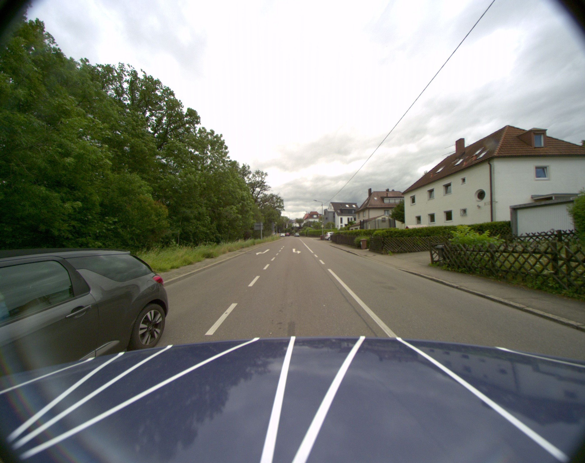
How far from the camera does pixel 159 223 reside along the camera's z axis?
560 inches

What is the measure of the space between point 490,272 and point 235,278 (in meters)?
8.38

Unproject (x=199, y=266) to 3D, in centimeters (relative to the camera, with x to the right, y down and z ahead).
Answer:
(-486, 170, 1062)

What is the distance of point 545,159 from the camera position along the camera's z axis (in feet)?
53.4

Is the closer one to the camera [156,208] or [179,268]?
[179,268]

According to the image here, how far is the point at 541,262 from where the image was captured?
4.83m

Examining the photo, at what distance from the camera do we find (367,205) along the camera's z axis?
1805 inches

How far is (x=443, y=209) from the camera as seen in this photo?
22.1 metres

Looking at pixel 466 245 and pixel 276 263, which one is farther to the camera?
pixel 276 263

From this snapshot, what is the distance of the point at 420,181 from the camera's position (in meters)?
27.9

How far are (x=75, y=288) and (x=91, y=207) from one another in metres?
12.1

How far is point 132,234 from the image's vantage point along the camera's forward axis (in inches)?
515

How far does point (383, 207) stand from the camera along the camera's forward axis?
145 ft

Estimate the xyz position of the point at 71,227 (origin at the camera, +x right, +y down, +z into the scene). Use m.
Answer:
(-10.12, -0.28, 9.37)

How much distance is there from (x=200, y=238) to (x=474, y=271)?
71.6 feet

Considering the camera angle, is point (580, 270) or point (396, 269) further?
point (396, 269)

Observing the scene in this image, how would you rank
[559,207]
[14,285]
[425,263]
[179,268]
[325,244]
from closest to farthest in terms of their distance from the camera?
1. [14,285]
2. [179,268]
3. [425,263]
4. [559,207]
5. [325,244]

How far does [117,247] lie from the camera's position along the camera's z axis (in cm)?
1241

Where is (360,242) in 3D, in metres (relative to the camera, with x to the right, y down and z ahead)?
(5.89, 0.74, 18.21)

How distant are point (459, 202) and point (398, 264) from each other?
589 inches

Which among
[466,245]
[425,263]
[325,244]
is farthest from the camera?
[325,244]

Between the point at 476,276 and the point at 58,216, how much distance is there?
56.4 feet

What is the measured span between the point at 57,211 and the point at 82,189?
194 centimetres
